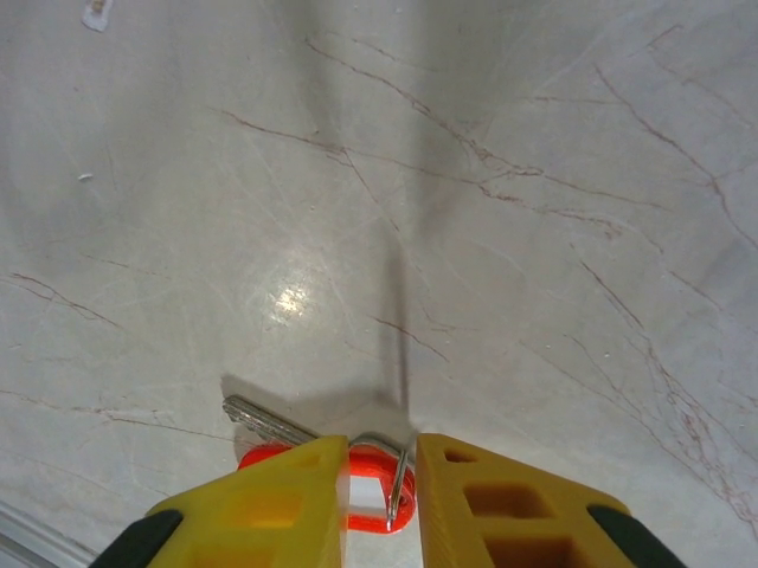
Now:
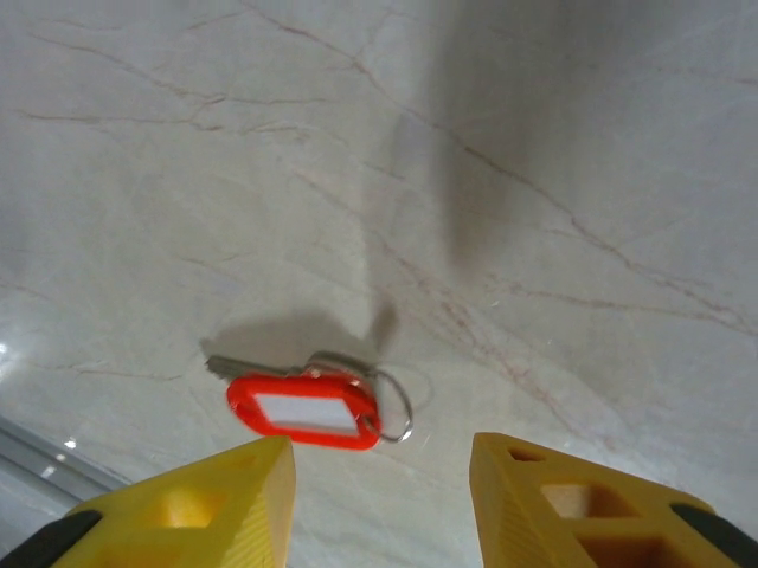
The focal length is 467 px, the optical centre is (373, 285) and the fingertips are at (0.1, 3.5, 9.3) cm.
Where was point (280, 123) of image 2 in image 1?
[593, 214]
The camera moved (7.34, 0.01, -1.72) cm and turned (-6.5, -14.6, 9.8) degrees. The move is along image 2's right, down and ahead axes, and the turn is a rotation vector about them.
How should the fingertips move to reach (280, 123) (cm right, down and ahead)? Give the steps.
Same point in image 1: (593, 214)
Lens distortion: small
Corrected for the turn = (593, 214) rotated by (6.5, 14.6, -9.8) degrees = (748, 85)
Disparity in x = 748 - 280 = 468 px
Pixels from centre = 748 - 373 = 375 px
Depth = (focal length * move right - pixels from centre * move ahead) / disparity = (467 * 7.34 - 375 * (-1.72)) / 468 = (3427.78 - (-645)) / 468 = 4072.78 / 468 = 8.7 cm
Right of the camera = (x - centre x) * depth / focal length = (280 - 373) * 8.7 / 467 = -1.7 cm
Down from the camera = (y - centre y) * depth / focal length = (123 - 285) * 8.7 / 467 = -3.0 cm
Offset = (right, down, depth) - fingertips = (-1.7, -3.0, 8.7) - (0.1, 3.5, 9.3) = (-1.8, -6.5, -0.6) cm
Between the fingers? no
